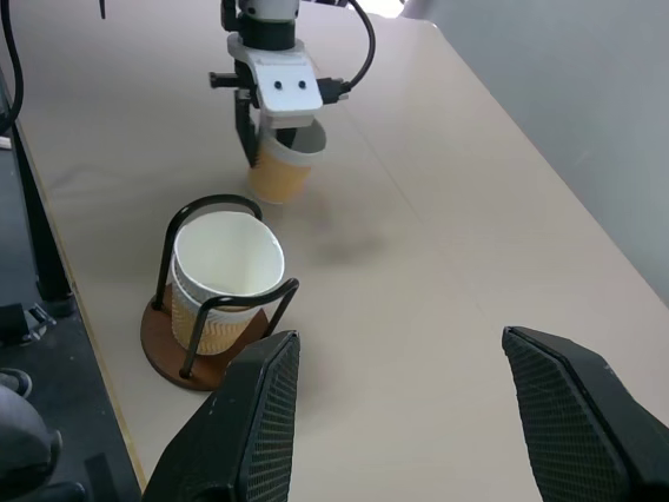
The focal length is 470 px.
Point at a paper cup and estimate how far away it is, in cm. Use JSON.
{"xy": [278, 176], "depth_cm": 45.6}
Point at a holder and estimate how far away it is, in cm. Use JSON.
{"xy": [189, 370], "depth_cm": 35.3}
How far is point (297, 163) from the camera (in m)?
0.443
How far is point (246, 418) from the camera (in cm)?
6.9
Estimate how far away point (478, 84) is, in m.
0.912
